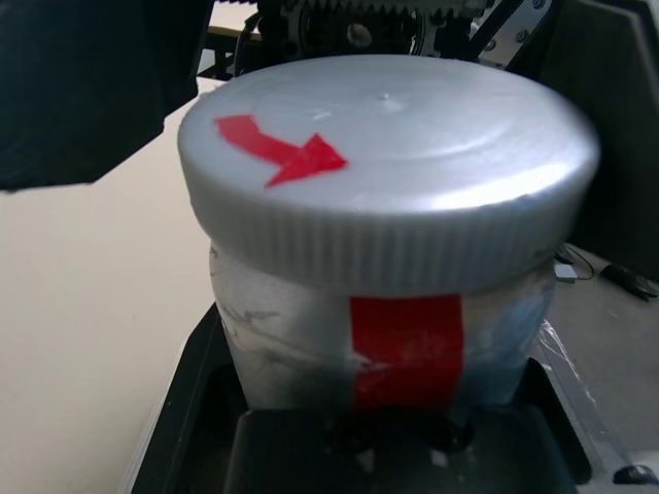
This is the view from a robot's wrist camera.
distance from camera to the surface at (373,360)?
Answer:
6.2 centimeters
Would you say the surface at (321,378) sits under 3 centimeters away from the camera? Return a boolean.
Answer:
false
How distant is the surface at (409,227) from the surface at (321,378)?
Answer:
3.0 centimeters
